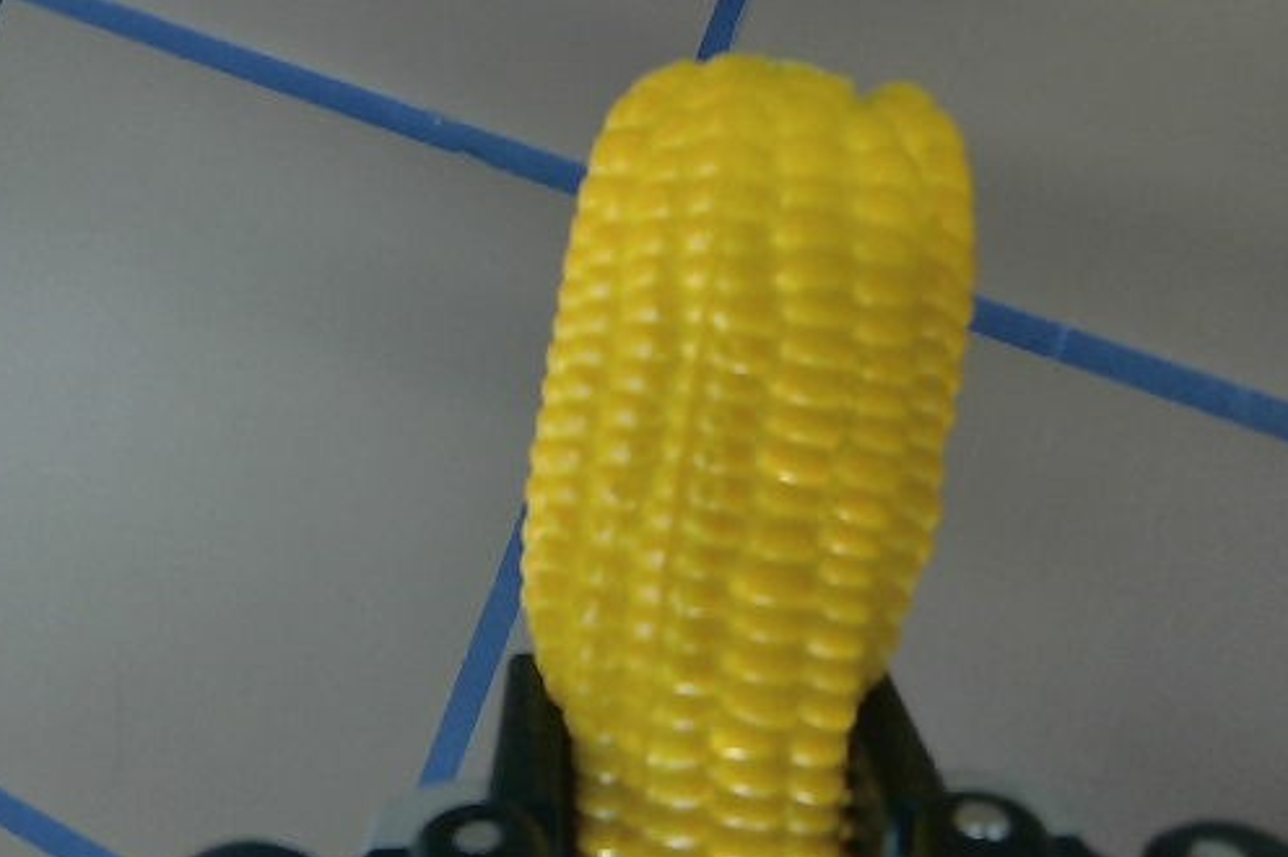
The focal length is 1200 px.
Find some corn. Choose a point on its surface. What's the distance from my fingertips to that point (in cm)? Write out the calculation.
Where the fingertips would meet: at (689, 726), depth ≈ 16.0 cm
Corn: at (759, 344), depth ≈ 13.2 cm
Ahead = object depth - fingertip depth = 13.2 - 16.0 = -2.8 cm
Right of the fingertips ≈ 0.6 cm
Down from the fingertips ≈ -5.2 cm
Distance = √(ahead² + right² + down²) = √((-2.8)² + 0.6² + (-5.2)²) = 5.9 cm
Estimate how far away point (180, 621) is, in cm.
36.3
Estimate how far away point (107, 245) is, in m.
0.39
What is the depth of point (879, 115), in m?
0.14
